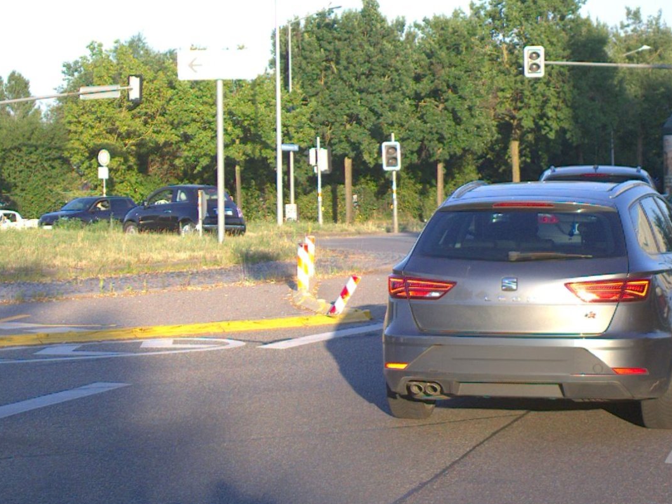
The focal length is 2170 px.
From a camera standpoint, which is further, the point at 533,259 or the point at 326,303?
the point at 326,303

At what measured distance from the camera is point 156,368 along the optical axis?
52.5 feet

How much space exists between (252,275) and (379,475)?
15872 millimetres

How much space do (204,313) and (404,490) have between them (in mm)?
10926

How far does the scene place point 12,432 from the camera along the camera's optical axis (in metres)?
12.2

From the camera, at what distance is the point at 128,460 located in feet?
36.9

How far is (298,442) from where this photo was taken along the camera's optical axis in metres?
12.2

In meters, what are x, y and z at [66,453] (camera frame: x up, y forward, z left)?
(-1.05, 11.37, 1.41)

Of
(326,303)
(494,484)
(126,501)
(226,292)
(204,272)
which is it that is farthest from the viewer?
(204,272)

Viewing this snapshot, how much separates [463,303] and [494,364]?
0.37m

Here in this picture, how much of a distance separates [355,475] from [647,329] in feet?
6.22

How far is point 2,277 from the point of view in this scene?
25280mm

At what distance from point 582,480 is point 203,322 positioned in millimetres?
8083

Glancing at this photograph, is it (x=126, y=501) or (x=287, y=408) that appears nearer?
(x=126, y=501)

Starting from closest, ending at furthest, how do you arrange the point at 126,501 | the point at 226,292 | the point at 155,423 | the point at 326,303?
the point at 126,501
the point at 155,423
the point at 326,303
the point at 226,292

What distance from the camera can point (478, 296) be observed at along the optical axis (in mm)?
11744

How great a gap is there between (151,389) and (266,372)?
4.80ft

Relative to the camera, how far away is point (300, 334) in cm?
1882

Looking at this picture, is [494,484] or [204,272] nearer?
[494,484]

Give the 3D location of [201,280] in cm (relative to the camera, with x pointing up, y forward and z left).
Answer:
(-33, 2542, 158)

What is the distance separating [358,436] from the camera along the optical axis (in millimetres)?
12499

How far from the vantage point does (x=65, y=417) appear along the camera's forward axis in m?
12.8

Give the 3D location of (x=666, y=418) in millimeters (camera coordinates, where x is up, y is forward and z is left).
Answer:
(-920, 12220, -1842)
